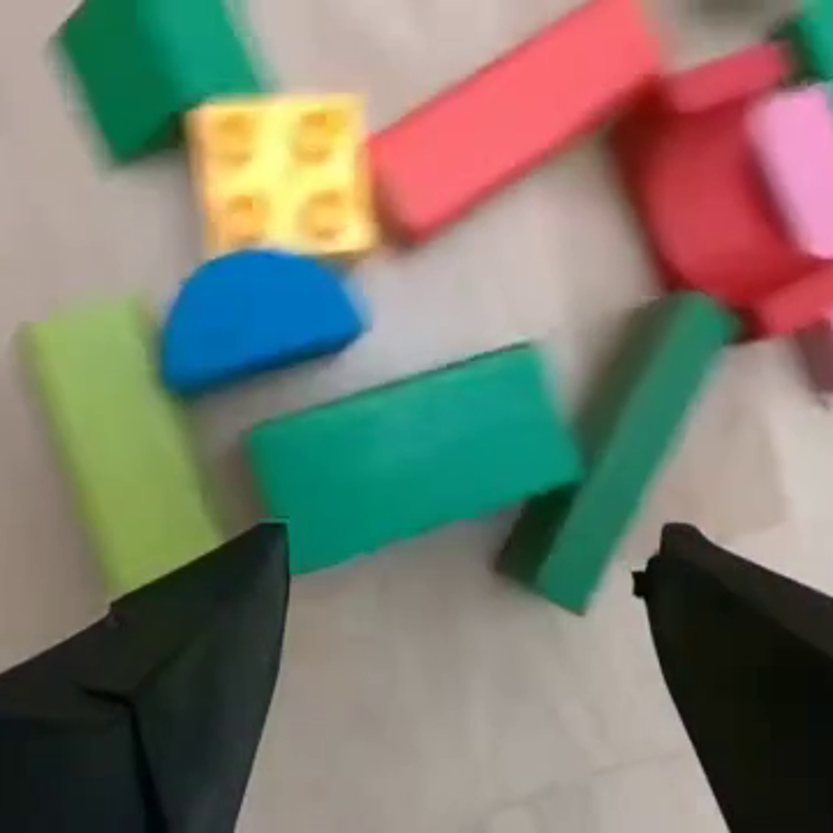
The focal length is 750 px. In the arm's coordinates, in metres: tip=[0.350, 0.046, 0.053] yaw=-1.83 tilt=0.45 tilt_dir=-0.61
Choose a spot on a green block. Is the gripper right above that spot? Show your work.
Green block: at (408, 459)
Where the gripper would land: (431, 529)
Gap right in the image: about -0.005 m
Gap up in the image: about 0.013 m
Image right, in the arm's axes = (cos(yaw), sin(yaw)) = (cos(-1.83), sin(-1.83)) = (-0.256, -0.967)
Image up, in the arm's axes = (-sin(yaw), cos(yaw)) = (0.967, -0.256)
Move = gap right * image right + gap up * image up = -0.005 * (-0.256, -0.967) + 0.013 * (0.967, -0.256) = (0.014, 0.002) m
New position = tip + move = (0.350, 0.046) + (0.014, 0.002) = (0.364, 0.048) m
Length of the move = sqrt(0.014^2 + 0.002^2) = 0.014 m
Lined up (within 0.02 m)? 0.014 < 0.02, so yes
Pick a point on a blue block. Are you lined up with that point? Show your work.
Blue block: at (264, 313)
Where the gripper would land: (431, 529)
Gap right in the image: about -0.033 m
Gap up in the image: about 0.041 m
Image right, in the arm's axes = (cos(yaw), sin(yaw)) = (cos(-1.83), sin(-1.83)) = (-0.256, -0.967)
Image up, in the arm's axes = (-sin(yaw), cos(yaw)) = (0.967, -0.256)
Move = gap right * image right + gap up * image up = -0.033 * (-0.256, -0.967) + 0.041 * (0.967, -0.256) = (0.048, 0.021) m
New position = tip + move = (0.350, 0.046) + (0.048, 0.021) = (0.398, 0.067) m
Length of the move = sqrt(0.048^2 + 0.021^2) = 0.052 m
Lined up (within 0.02 m)? 0.052 >= 0.02, so no
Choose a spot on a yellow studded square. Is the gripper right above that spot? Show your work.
Yellow studded square: at (274, 142)
Where the gripper would land: (431, 529)
Gap right in the image: about -0.032 m
Gap up in the image: about 0.076 m
Image right, in the arm's axes = (cos(yaw), sin(yaw)) = (cos(-1.83), sin(-1.83)) = (-0.256, -0.967)
Image up, in the arm's axes = (-sin(yaw), cos(yaw)) = (0.967, -0.256)
Move = gap right * image right + gap up * image up = -0.032 * (-0.256, -0.967) + 0.076 * (0.967, -0.256) = (0.082, 0.011) m
New position = tip + move = (0.350, 0.046) + (0.082, 0.011) = (0.432, 0.057) m
Length of the move = sqrt(0.082^2 + 0.011^2) = 0.083 m
Lined up (within 0.02 m)? 0.083 >= 0.02, so no
